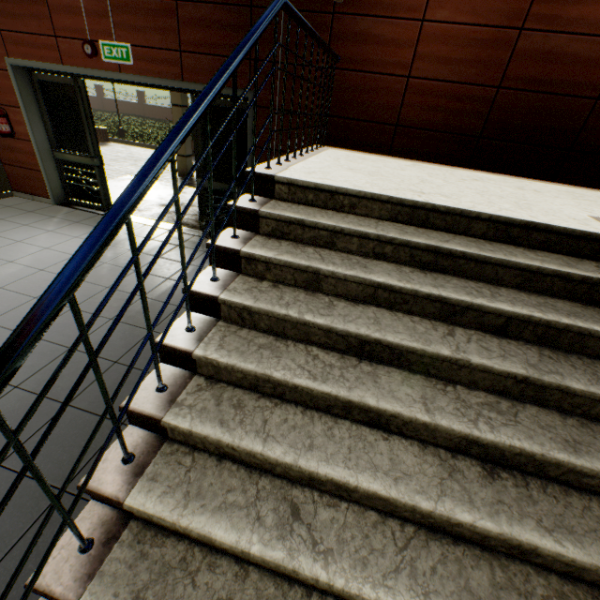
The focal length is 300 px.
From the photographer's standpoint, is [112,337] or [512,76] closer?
[112,337]

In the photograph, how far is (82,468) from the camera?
2004 millimetres

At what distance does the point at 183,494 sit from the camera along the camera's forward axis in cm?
132

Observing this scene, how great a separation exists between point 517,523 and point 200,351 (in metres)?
1.59

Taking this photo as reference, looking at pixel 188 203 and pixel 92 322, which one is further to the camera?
pixel 188 203

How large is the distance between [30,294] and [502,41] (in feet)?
19.5

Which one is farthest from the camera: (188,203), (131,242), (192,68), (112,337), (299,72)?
(192,68)

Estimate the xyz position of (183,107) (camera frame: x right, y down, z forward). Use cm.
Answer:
(-389, -643, 1001)

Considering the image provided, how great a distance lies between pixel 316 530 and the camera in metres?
1.27

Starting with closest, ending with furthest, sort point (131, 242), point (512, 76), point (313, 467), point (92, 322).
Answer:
1. point (92, 322)
2. point (131, 242)
3. point (313, 467)
4. point (512, 76)

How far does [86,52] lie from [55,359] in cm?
442

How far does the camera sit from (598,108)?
3.27 m

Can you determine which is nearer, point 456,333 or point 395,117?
point 456,333

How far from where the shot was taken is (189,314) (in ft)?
5.39

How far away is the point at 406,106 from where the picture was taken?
3693mm

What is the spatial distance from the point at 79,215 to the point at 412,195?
6096 mm

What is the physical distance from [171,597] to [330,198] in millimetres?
2244

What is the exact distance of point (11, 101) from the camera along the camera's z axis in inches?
198

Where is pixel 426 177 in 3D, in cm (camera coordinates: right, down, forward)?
(120, -116, 286)

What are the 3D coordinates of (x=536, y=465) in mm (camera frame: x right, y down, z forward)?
(1080, 755, 1368)

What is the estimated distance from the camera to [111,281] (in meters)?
3.89

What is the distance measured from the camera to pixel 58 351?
282 cm

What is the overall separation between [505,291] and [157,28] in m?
5.17
